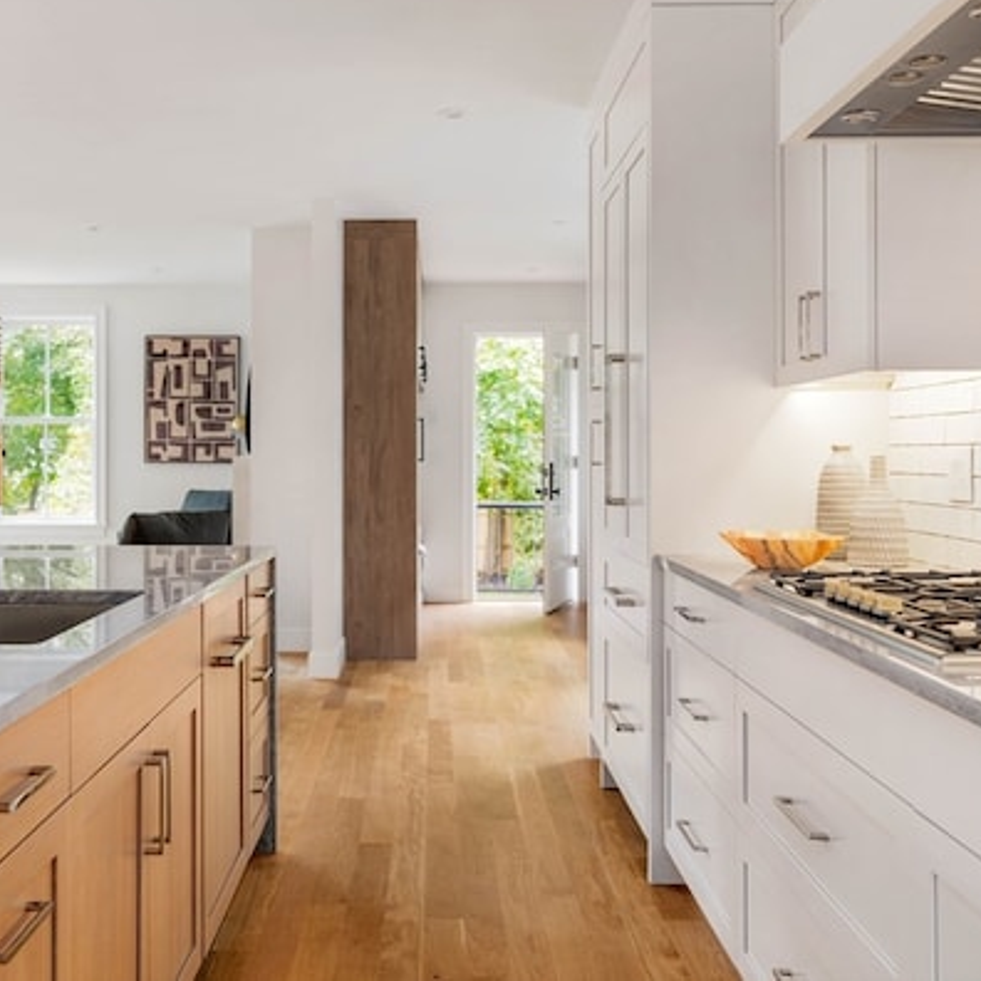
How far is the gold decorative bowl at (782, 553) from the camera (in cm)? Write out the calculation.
Opposite edges: (722, 539), (843, 541)
Actual size ≈ 27.0 cm
Size in pixels = √((843 - 722)² + (541 - 539)²) = 121 px
Focal length ≈ 1080 px
Distance = focal length · actual size / size in pixels = 1080 · 27.0 / 121 = 241.0 cm
